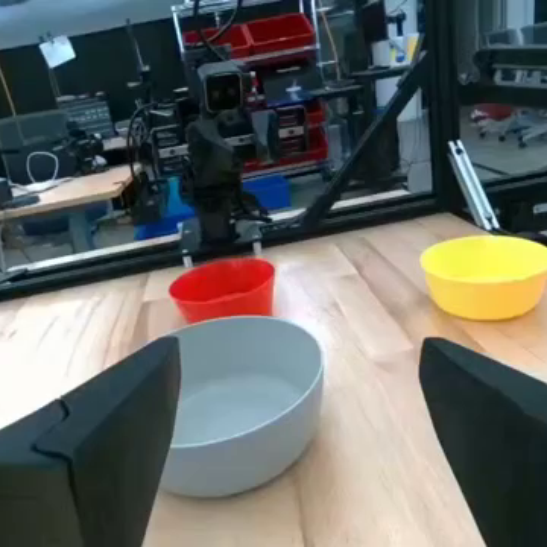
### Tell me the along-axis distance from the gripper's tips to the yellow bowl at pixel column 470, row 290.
0.326 m.

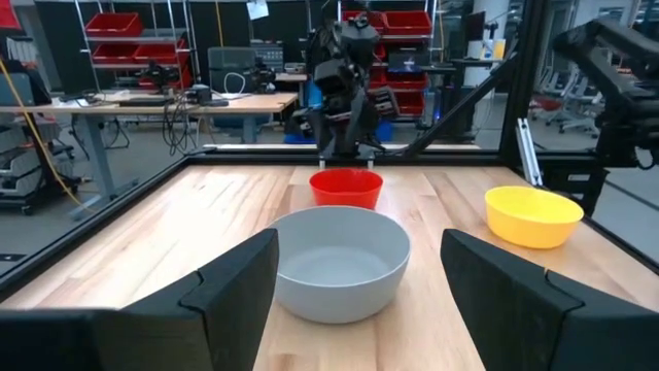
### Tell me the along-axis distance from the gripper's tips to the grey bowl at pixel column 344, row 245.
0.280 m.

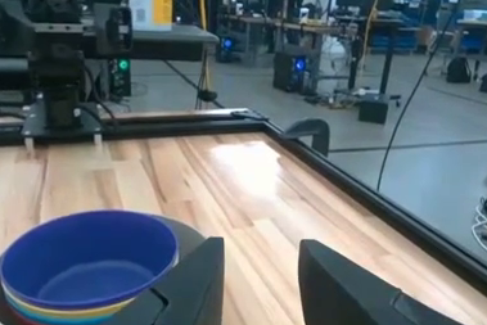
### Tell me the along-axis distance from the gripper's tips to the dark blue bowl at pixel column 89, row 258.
0.200 m.

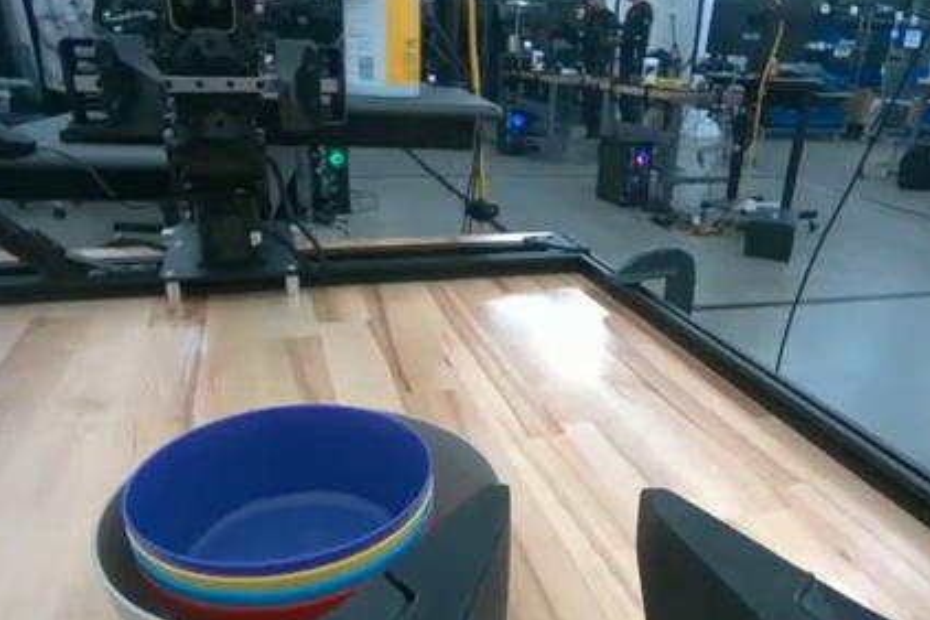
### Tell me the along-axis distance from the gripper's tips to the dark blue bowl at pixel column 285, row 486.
0.204 m.

